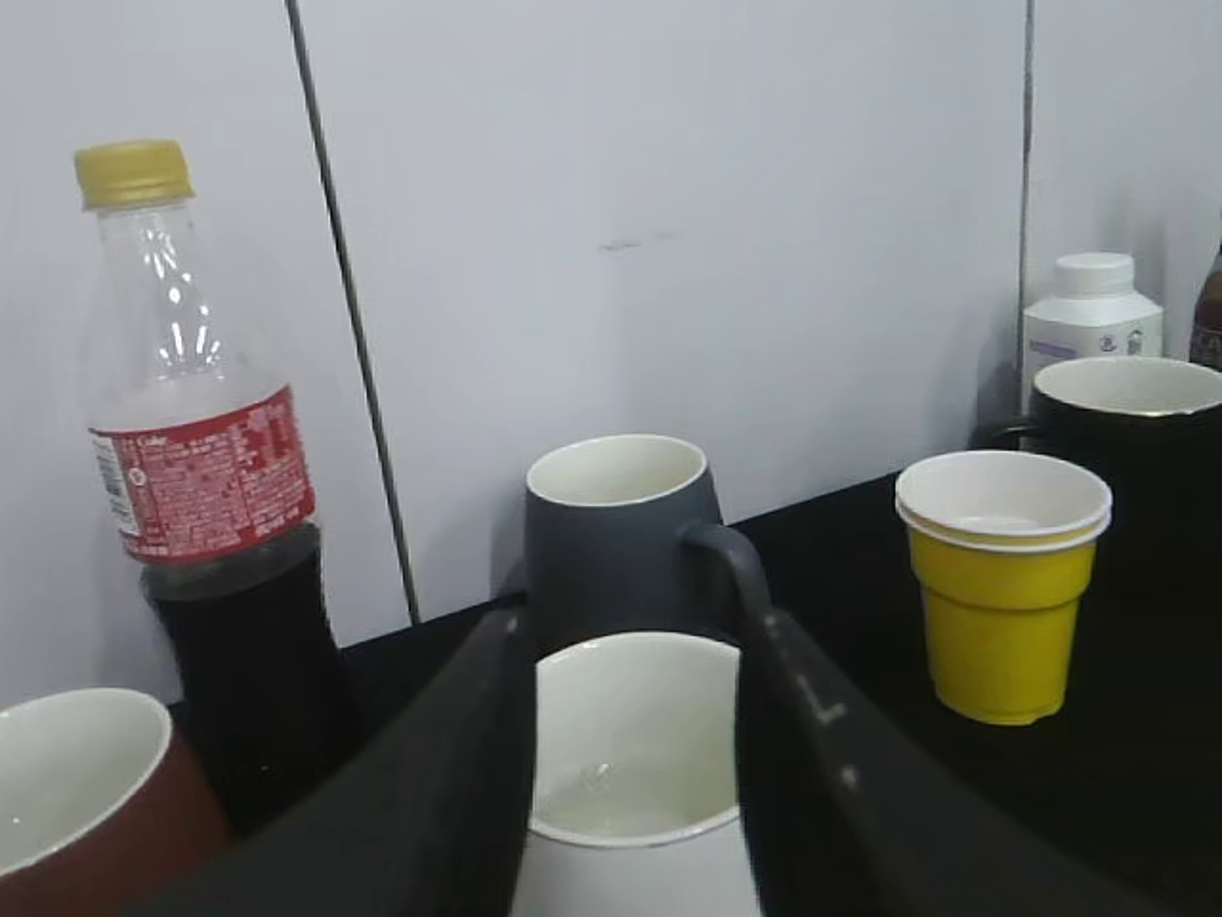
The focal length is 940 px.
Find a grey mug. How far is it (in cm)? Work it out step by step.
Position in the image: (631, 545)
Opposite edges: (526, 548), (731, 531)
Apparent size = sqrt((731 - 526)**2 + (548 - 531)**2) = 206 px
Actual size ~ 8.7 cm
Distance = focal length * actual size / apparent size = 940 * 8.7 / 206 = 39.7 cm
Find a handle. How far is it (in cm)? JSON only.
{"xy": [1003, 434], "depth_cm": 44.1}
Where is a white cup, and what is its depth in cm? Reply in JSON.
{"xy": [669, 841], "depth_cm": 20.4}
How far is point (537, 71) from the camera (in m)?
0.425
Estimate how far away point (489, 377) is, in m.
0.449
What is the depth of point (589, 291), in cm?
46.1
